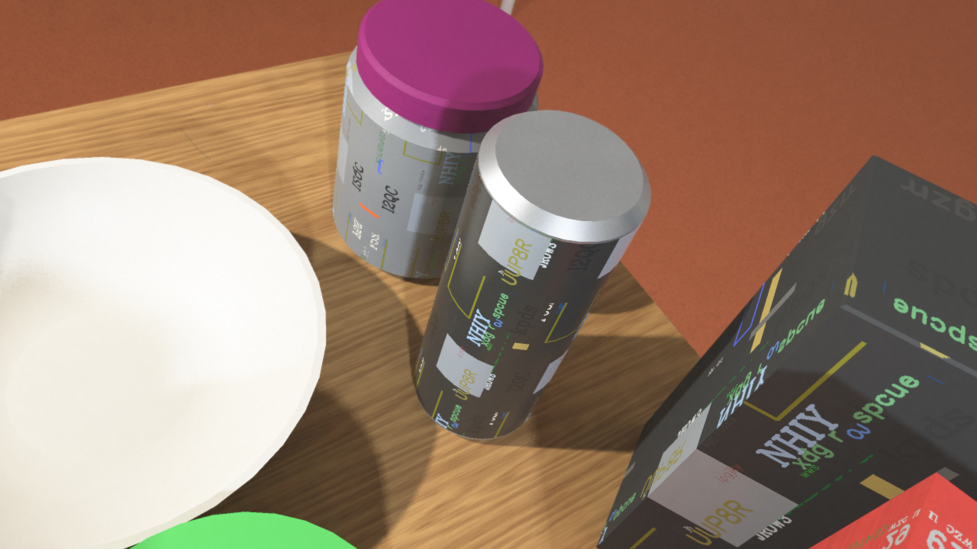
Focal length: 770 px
- d(the can at pixel (525, 267), the jar at pixel (424, 123)): 9 centimeters
- the can_width: 5 centimeters
- the jar vs the can closest: the can
